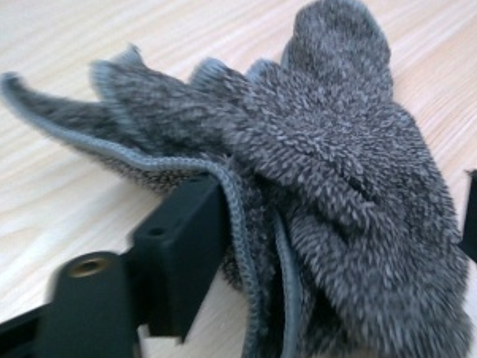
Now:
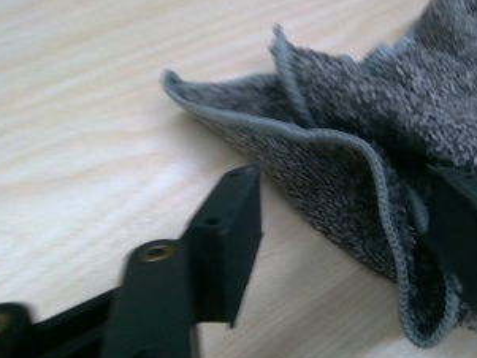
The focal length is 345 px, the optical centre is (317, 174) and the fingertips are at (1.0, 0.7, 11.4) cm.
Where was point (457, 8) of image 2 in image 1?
[313, 28]
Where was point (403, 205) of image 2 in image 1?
[265, 230]
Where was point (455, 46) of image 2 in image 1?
[315, 67]
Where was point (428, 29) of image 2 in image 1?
[294, 50]
